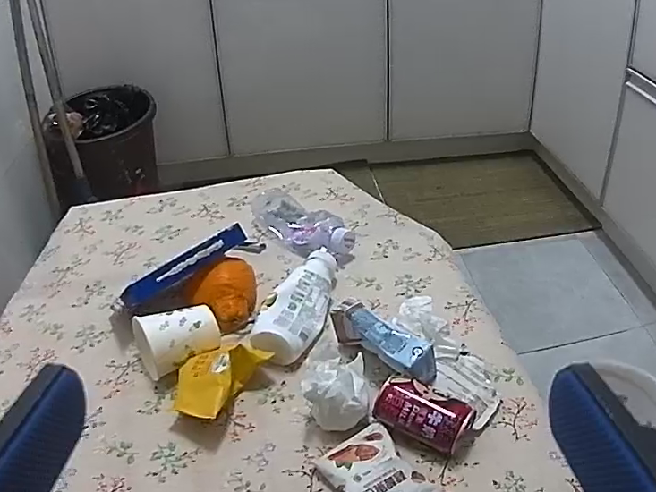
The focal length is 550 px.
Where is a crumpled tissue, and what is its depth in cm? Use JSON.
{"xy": [336, 392], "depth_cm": 46.3}
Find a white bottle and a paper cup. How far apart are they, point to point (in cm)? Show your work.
White bottle: pixel (296, 309), depth ~ 60.0 cm
Paper cup: pixel (175, 338), depth ~ 53.4 cm
Offset across the image ~ 12.2 cm
Depth offset = 60.0 - 53.4 = 6.6 cm
Straight-line distance = sqrt(offset across the image**2 + depth offset**2) = sqrt(12.2**2 + 6.6**2) = 13.9 cm
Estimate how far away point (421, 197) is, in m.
1.30
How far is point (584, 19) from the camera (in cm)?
102.3
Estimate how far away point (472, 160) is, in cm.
143.5
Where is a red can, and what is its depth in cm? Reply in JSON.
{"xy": [421, 414], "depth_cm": 45.3}
